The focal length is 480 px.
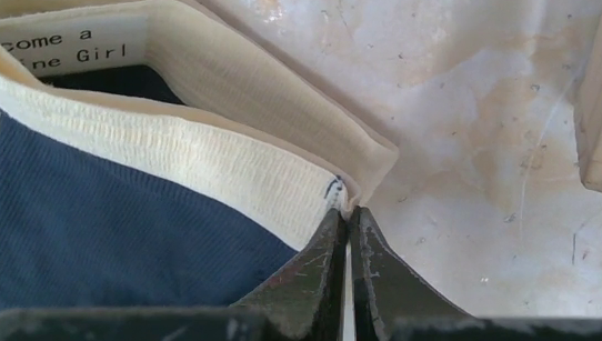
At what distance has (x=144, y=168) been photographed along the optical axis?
0.530ft

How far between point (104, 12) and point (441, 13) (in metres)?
0.107

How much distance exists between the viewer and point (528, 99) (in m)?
0.132

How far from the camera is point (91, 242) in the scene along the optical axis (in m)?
0.243

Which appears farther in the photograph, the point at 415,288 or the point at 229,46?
the point at 229,46

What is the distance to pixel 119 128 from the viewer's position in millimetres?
151

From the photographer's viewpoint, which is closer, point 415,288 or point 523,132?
point 415,288

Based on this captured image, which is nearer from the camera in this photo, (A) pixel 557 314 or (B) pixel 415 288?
(B) pixel 415 288

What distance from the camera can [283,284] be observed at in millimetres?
89

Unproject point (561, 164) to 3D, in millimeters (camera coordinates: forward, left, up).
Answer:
(135, -78, 2)

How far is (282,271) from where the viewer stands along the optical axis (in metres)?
0.097

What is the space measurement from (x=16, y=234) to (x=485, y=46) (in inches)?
9.57

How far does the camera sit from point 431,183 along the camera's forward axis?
15.8cm

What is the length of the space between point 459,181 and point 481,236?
0.021m

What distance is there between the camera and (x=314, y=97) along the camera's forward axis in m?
0.158

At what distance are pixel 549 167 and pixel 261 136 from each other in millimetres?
88

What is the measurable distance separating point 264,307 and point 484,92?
3.75 inches

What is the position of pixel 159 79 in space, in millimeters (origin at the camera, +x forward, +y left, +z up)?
(179, 50, 33)

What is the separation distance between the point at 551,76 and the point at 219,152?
0.330 feet

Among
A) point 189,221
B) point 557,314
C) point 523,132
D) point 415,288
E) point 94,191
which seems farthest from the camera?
point 94,191

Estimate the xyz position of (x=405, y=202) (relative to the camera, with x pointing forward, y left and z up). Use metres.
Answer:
(0.166, -0.037, -0.011)

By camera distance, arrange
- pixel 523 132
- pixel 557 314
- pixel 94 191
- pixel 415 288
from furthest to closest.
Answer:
pixel 94 191, pixel 557 314, pixel 523 132, pixel 415 288

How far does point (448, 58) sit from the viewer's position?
138 millimetres
